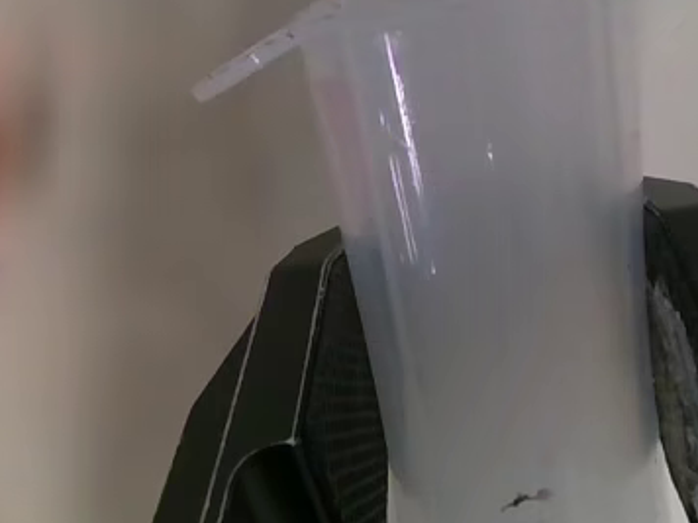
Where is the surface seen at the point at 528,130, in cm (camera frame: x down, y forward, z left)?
(-1.2, 7.1, -1.7)

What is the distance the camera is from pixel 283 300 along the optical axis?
7.4 cm

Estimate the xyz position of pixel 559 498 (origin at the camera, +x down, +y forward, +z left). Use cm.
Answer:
(2.6, 8.5, -2.3)

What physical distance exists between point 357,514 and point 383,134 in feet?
0.115

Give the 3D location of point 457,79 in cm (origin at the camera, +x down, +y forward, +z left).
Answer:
(-1.7, 7.1, -1.0)

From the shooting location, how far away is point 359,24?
7.1 centimetres

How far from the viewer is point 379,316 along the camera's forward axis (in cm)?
8.0

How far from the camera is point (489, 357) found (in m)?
0.079

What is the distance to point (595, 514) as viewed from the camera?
0.279 ft

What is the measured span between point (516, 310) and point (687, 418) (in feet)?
0.061

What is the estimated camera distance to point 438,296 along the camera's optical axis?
0.077m

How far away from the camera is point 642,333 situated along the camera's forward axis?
7.9 centimetres

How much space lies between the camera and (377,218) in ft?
0.252

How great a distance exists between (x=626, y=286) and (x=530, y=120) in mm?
20

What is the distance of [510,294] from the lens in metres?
0.076

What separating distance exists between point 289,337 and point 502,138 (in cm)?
2.7
